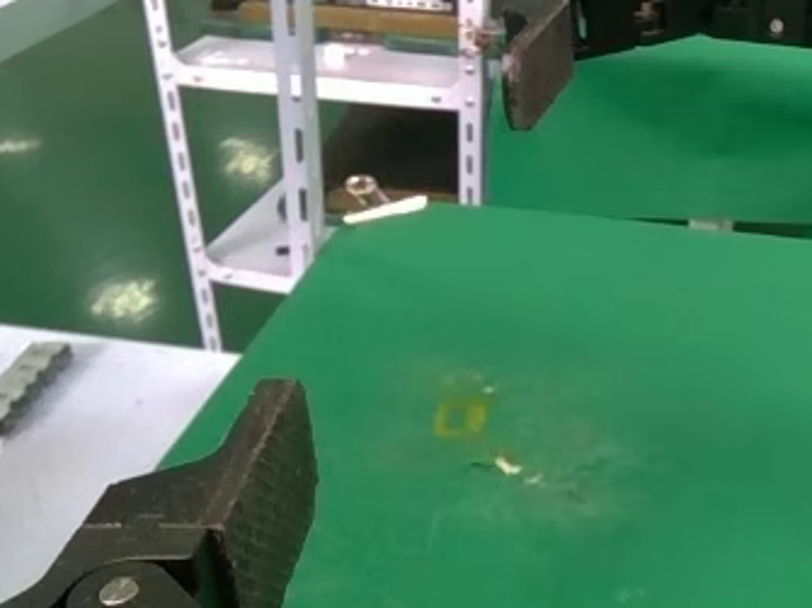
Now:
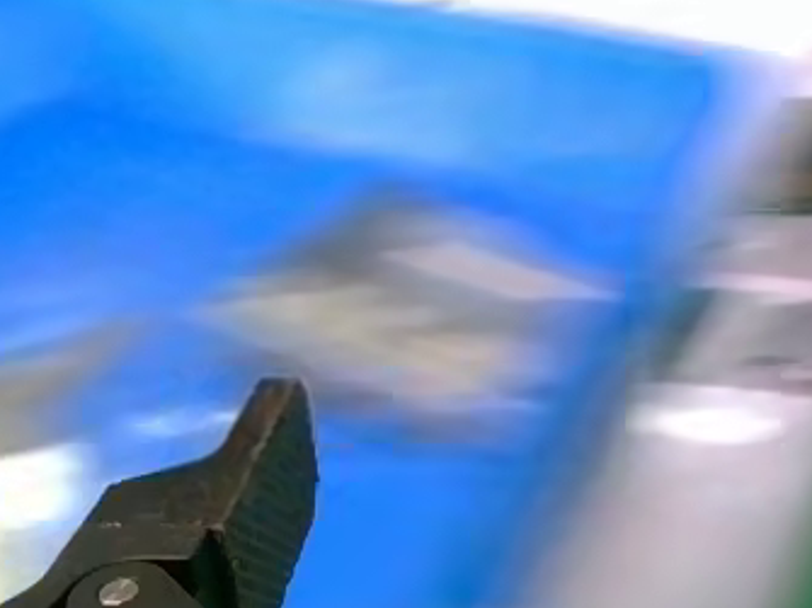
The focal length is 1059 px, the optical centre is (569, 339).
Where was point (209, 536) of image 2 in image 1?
on the gripper
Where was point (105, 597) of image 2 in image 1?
on the gripper
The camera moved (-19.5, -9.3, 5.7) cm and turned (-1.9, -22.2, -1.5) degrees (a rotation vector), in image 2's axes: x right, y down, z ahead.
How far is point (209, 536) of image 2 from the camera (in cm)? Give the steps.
In image 1: it moves with the camera, so can't triangulate
Depth by eye ≈ 11.8 cm
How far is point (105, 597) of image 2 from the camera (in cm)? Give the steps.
In image 1: it moves with the camera, so can't triangulate
Depth by eye ≈ 10.5 cm
